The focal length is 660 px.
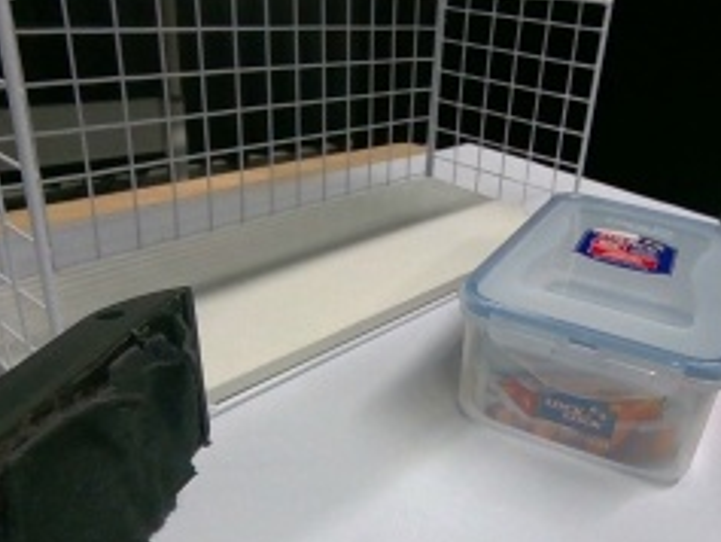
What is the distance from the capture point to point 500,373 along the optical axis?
291 millimetres

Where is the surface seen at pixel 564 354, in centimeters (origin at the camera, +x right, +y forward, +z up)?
(8.6, 26.8, -3.5)

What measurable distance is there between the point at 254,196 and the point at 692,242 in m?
0.35

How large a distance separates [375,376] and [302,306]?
6.8 cm

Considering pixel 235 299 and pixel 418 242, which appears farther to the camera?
pixel 418 242

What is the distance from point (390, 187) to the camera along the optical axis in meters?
0.60

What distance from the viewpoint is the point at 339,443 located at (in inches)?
11.89

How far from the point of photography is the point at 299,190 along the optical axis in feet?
1.84

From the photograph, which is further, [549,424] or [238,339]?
[238,339]

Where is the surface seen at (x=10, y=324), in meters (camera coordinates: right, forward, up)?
(-0.171, 0.356, -0.027)

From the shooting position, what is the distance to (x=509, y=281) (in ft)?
0.99

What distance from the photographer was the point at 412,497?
0.27 metres

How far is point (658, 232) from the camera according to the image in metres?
0.37

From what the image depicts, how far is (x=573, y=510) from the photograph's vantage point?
26.4 centimetres

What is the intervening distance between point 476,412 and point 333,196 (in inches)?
12.63

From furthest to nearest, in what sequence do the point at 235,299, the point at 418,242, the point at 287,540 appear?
the point at 418,242 > the point at 235,299 > the point at 287,540

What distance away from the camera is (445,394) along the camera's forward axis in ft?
1.10

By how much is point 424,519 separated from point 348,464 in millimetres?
45

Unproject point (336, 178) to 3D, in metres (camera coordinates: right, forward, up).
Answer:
(-0.021, 0.646, 0.088)

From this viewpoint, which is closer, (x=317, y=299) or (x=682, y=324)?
(x=682, y=324)

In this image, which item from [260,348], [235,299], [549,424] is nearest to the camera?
[549,424]

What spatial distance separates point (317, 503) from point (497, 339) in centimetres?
10.0

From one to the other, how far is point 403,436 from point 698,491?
0.14m
